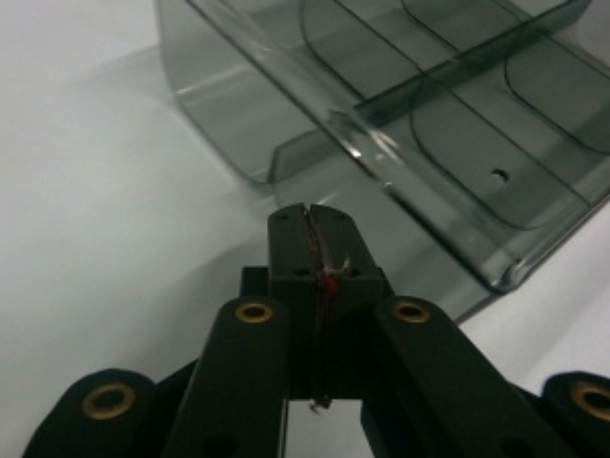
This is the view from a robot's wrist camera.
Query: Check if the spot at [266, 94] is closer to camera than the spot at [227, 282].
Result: No
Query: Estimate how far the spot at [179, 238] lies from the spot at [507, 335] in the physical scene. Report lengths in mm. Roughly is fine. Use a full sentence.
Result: A string stretched from the spot at [507, 335] to the spot at [179, 238] would measure 99 millimeters.
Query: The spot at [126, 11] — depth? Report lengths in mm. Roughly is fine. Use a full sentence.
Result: In this image, the depth of the spot at [126, 11] is roughly 179 millimeters.
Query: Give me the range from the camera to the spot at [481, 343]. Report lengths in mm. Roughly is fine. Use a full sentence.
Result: Looking through the camera, the spot at [481, 343] is about 125 millimeters away.
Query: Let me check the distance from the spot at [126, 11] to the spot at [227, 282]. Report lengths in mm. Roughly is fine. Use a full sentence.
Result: As the crow flies, the spot at [126, 11] to the spot at [227, 282] is 132 millimeters.
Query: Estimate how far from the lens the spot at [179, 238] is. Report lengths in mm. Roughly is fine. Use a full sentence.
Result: From where the picture was taken, the spot at [179, 238] is about 129 millimeters away.
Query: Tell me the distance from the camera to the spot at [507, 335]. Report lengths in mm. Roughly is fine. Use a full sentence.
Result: The spot at [507, 335] sits 131 millimeters from the camera.
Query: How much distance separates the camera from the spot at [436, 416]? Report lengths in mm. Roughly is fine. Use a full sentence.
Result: In this image, the depth of the spot at [436, 416] is roughly 53 millimeters.
